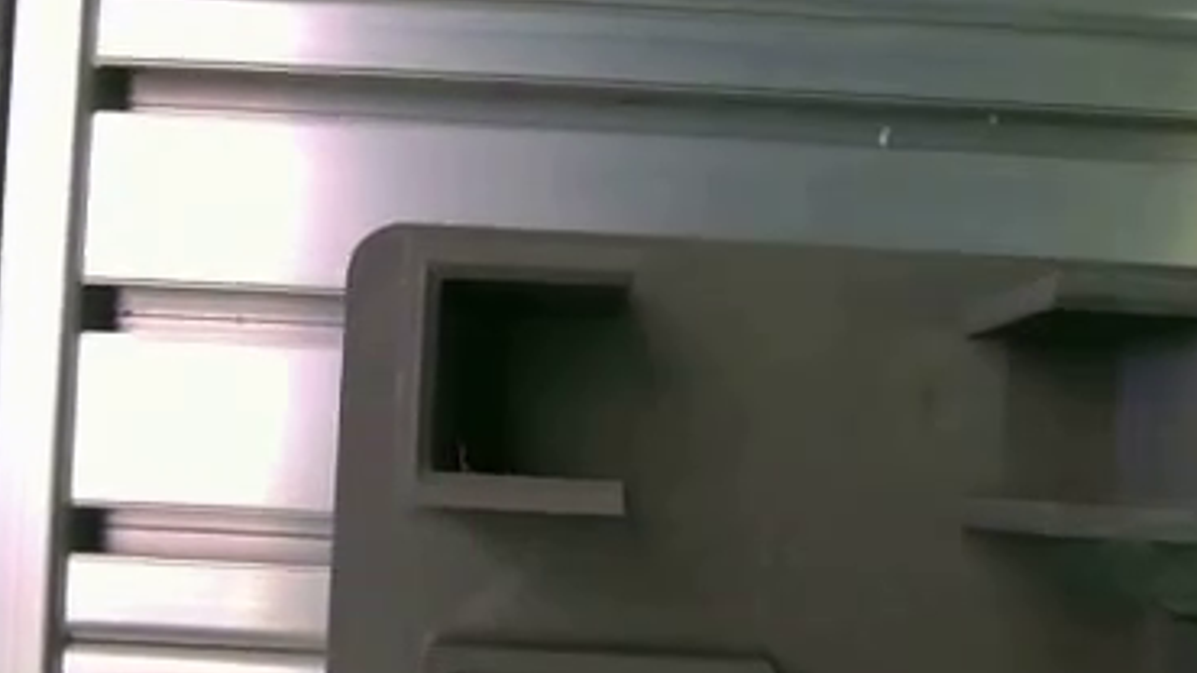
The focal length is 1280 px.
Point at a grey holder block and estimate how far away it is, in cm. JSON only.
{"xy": [1133, 380], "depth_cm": 21.6}
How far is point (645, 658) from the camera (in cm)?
21.3
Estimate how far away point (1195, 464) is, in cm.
19.6
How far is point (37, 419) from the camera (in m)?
0.228
